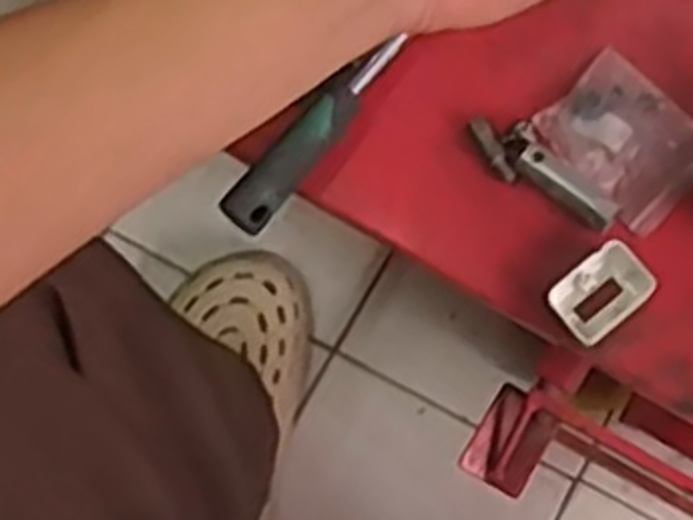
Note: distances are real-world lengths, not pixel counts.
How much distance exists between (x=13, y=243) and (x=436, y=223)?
15.65 inches

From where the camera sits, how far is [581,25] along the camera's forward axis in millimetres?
702

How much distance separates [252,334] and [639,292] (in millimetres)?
290

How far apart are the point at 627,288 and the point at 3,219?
417mm

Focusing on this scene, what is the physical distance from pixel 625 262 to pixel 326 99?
0.200m

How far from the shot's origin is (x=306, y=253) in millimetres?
875

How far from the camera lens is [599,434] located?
0.682 meters

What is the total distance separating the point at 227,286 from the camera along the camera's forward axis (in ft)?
2.723

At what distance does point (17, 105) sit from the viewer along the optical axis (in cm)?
30.6

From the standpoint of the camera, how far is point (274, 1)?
13.12 inches

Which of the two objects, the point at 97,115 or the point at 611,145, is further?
the point at 611,145

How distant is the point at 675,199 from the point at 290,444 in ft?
1.113

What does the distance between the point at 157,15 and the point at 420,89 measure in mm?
400

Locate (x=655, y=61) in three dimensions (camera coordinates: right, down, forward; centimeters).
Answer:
(19.7, -12.7, 70.2)

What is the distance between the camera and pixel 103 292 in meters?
0.469

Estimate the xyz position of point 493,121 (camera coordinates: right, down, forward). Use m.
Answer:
(0.089, -0.085, 0.689)

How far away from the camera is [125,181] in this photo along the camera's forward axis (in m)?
0.333

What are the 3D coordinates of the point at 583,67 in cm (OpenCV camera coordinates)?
(15.0, -12.2, 70.5)

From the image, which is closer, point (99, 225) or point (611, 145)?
point (99, 225)

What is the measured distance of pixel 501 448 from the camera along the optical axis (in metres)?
0.706
